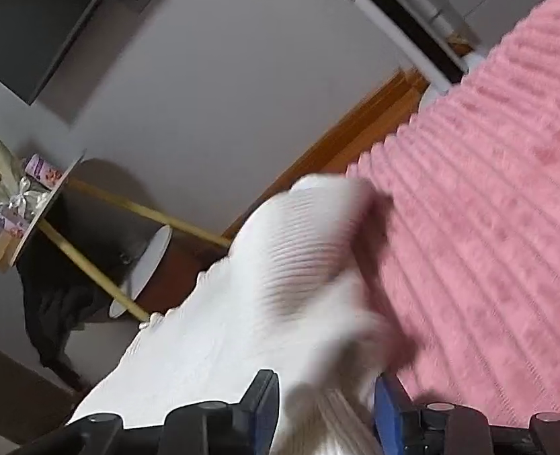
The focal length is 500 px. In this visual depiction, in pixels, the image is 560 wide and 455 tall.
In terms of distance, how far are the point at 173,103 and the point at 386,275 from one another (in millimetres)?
1485

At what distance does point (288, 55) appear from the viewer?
4.891ft

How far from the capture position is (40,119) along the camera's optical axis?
5.308ft

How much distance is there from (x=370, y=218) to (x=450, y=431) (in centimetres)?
18.6

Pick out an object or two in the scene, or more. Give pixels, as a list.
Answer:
- white knitted garment (290, 283)

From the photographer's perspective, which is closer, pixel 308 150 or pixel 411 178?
pixel 411 178

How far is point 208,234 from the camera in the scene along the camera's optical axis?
177.0 cm

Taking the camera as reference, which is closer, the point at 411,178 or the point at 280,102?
the point at 411,178

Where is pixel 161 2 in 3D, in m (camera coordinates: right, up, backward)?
(-0.370, 0.686, -1.400)

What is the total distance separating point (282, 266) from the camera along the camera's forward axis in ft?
0.638

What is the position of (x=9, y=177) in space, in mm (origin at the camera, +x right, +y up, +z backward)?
(-863, 174, -1438)

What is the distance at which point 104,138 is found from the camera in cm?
165.8

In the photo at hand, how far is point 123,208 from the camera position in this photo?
1.748 meters

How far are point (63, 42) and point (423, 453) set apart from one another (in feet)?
5.193

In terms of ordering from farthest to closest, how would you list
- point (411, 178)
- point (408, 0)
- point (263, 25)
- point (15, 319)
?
point (15, 319)
point (263, 25)
point (408, 0)
point (411, 178)

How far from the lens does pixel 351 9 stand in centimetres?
139.4

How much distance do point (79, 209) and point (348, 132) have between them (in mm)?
1003

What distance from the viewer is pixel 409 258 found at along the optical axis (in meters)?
0.217
